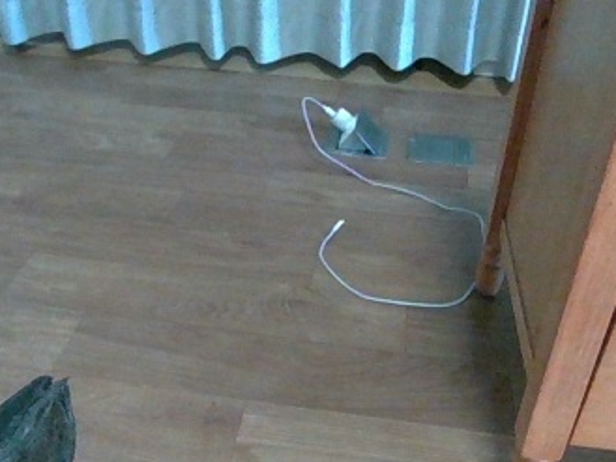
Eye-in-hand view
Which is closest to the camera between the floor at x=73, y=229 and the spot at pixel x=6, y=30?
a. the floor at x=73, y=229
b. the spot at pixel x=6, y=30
a
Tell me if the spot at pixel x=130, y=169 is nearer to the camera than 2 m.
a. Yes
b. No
a
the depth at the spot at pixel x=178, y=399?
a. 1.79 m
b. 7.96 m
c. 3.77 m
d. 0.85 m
d
